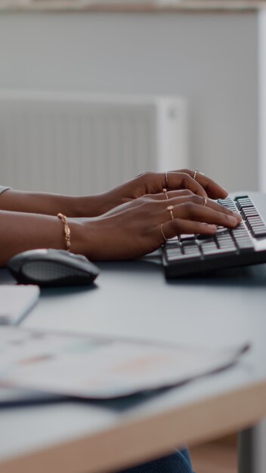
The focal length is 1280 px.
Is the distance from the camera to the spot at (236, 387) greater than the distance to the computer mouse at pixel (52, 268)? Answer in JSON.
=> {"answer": false}
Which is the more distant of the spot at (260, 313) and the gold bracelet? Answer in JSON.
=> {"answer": "gold bracelet"}
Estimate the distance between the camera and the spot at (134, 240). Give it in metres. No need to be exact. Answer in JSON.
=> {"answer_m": 1.6}
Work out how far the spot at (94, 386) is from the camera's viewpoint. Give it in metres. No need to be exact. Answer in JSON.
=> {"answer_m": 1.1}
